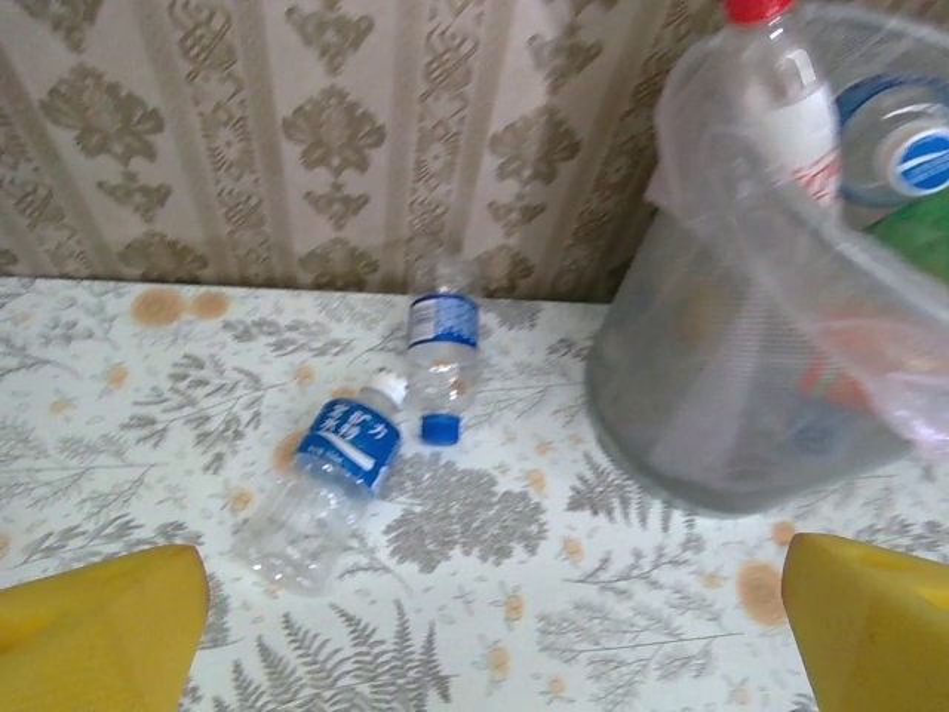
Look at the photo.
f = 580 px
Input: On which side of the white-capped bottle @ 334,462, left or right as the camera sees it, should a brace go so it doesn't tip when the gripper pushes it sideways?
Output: Left
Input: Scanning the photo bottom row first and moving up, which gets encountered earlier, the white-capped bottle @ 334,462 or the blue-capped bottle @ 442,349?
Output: The white-capped bottle
